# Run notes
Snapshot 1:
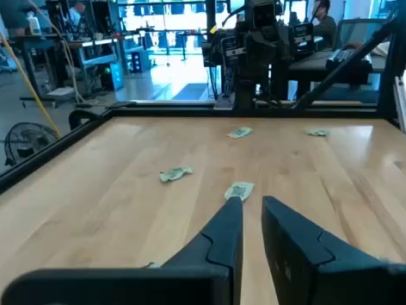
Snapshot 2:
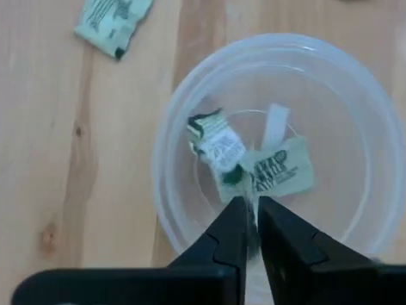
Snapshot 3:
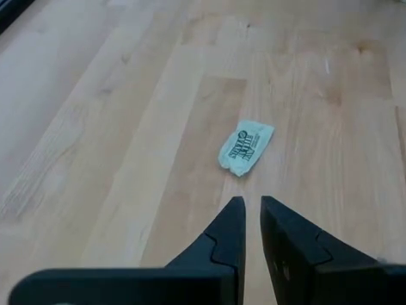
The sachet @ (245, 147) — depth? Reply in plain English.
23.7 cm from the camera.
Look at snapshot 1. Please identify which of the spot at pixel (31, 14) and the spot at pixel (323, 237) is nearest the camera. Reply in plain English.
The nearer one is the spot at pixel (323, 237).
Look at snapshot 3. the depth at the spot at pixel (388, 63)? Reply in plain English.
Around 26.9 cm.
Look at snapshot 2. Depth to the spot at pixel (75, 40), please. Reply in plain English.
The camera is 14.7 cm from the spot at pixel (75, 40).
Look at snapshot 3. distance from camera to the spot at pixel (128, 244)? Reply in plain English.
Somewhere near 20.9 cm.
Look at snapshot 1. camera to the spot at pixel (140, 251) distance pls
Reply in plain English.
I'd estimate 31.0 cm.
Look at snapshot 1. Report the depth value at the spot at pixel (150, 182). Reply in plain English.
It's about 44.9 cm away.
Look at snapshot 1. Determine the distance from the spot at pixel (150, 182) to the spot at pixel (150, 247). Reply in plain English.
15.0 cm
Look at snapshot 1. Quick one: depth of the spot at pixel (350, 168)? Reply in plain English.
45.3 cm from the camera.
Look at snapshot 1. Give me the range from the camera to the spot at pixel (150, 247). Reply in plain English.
31.4 cm.
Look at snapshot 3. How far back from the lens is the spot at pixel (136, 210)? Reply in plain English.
22.2 cm, roughly.
